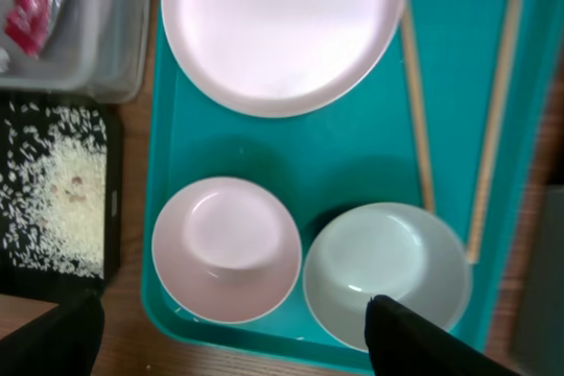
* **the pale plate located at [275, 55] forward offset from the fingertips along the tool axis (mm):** 231
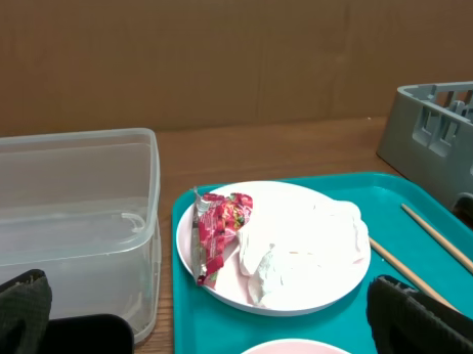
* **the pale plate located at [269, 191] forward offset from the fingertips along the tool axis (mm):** 276
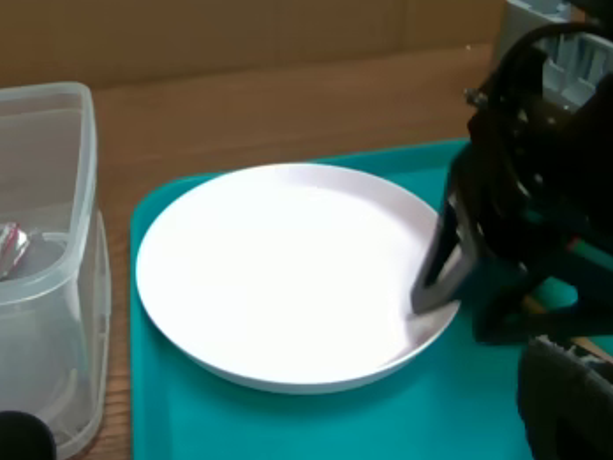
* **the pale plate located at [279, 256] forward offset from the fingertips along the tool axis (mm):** 218
